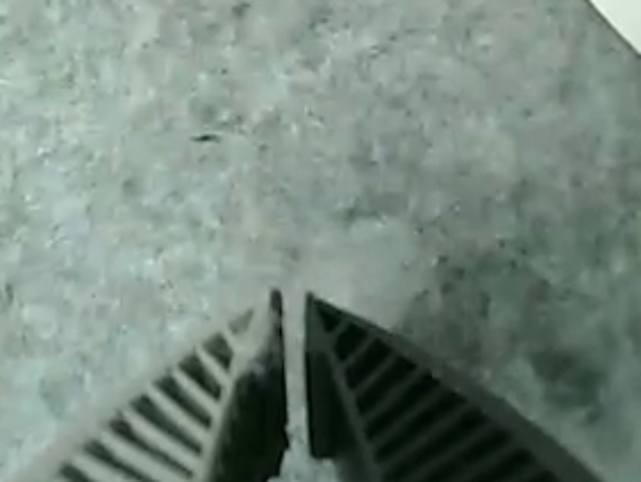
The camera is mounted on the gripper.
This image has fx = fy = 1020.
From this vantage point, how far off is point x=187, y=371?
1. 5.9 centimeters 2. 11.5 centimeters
2
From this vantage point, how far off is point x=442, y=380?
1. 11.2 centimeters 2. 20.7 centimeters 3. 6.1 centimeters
1
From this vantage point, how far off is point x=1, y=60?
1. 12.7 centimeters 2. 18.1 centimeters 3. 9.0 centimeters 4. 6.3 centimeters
2
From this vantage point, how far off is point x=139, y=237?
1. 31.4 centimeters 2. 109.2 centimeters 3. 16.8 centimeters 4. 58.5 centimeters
3
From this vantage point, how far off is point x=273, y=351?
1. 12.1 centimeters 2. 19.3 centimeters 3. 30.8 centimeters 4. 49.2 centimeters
1
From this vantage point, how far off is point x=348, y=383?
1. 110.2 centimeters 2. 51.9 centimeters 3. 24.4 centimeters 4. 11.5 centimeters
4
